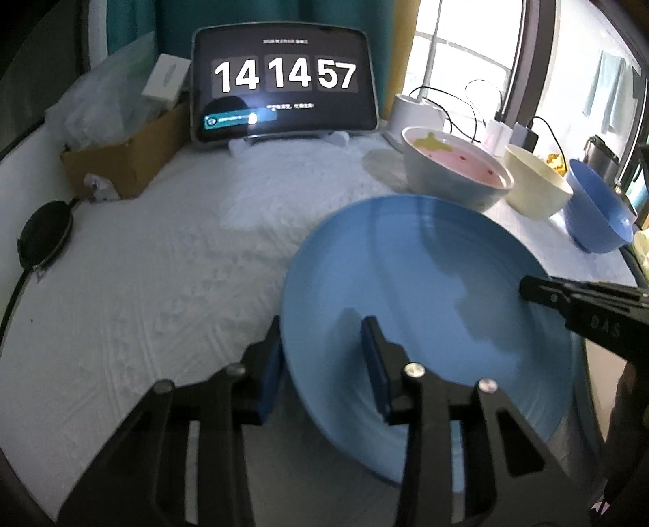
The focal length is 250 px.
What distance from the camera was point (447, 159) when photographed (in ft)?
0.80

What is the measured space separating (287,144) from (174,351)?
0.858 ft

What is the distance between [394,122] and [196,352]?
36.7 centimetres

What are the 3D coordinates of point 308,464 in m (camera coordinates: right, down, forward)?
(-0.007, 0.092, 0.085)

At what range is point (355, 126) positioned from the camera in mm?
299

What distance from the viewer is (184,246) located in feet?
0.54

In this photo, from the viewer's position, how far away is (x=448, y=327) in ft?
0.45

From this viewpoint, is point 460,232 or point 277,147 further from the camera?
point 277,147

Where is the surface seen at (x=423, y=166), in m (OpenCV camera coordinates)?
(0.081, -0.078, 0.179)

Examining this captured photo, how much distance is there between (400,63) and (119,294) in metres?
0.46

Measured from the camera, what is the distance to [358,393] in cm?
10.1

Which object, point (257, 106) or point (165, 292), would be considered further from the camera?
point (257, 106)

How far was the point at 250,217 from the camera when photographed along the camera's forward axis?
0.616ft

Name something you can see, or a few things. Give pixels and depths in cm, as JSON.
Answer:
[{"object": "blue plate", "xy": [426, 292], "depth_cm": 15.3}, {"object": "cloth-covered worktop", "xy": [162, 284], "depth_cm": 14.0}]

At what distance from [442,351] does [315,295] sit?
0.08 m

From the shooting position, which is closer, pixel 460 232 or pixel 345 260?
pixel 345 260

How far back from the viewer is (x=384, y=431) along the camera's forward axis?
0.282ft

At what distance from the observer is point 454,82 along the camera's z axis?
1.36 meters
